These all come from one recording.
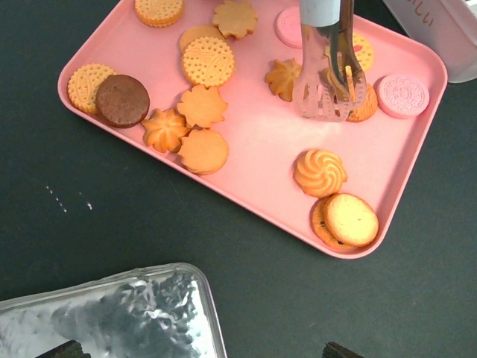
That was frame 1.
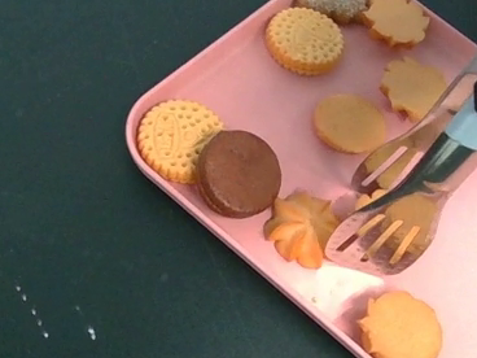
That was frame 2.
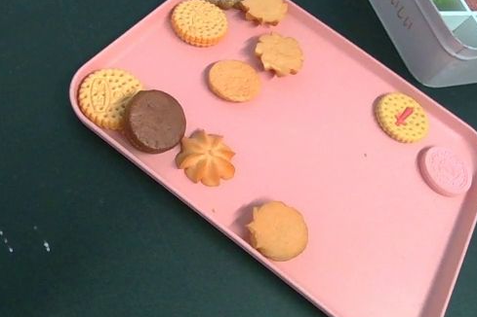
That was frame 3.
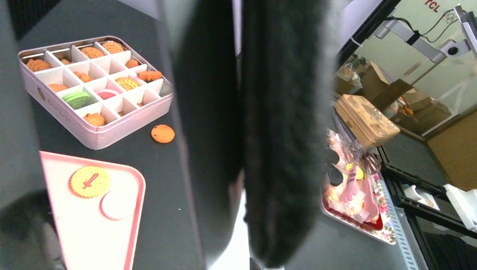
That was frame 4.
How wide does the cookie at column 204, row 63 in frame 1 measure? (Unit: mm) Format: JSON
{"estimate_mm": 47}

